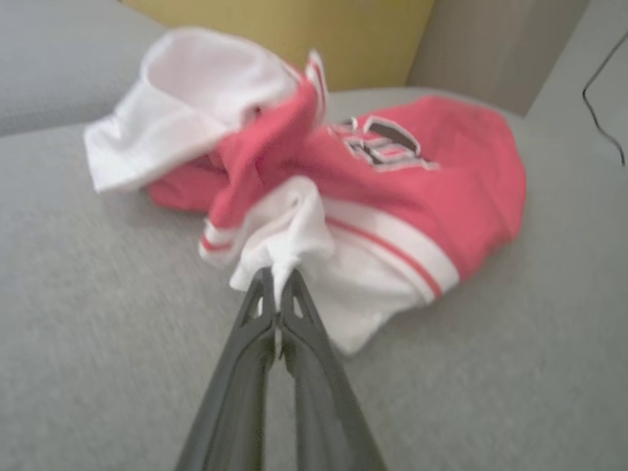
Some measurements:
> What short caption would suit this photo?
Gripper holding a crumpled jersey
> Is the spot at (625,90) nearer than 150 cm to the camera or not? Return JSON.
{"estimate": true}
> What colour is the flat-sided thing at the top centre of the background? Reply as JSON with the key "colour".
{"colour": "yellow"}
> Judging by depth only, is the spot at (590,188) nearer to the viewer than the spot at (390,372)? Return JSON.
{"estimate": false}
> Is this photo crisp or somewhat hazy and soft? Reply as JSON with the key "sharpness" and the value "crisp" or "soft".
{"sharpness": "soft"}
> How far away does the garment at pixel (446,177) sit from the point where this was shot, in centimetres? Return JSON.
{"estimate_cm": 18.8}
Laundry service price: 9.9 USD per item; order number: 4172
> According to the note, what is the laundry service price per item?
The laundry service price is 9.9 USD per item.
